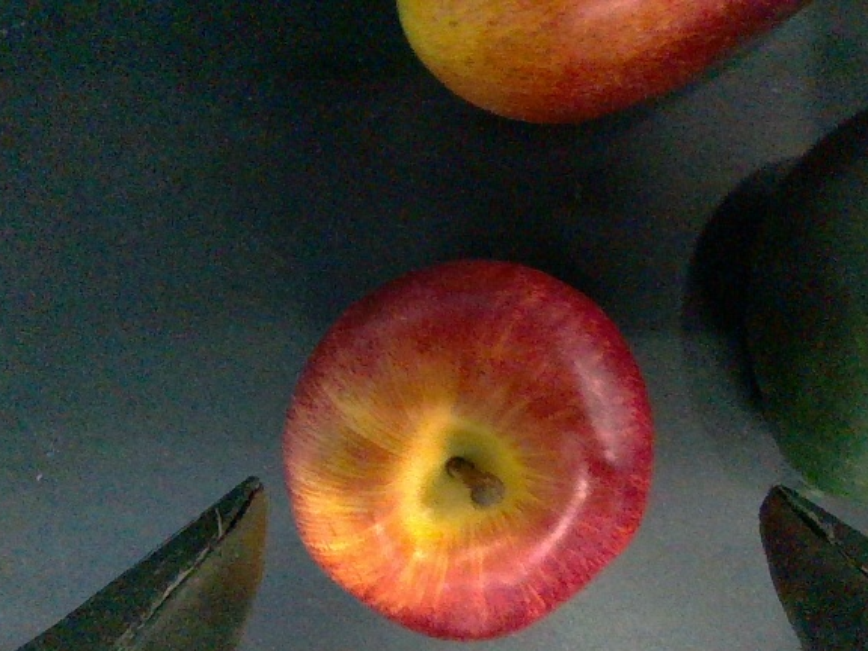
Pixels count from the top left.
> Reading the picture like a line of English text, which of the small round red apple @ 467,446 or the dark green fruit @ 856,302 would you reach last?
the dark green fruit
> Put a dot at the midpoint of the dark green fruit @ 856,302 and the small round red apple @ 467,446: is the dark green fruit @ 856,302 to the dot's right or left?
right
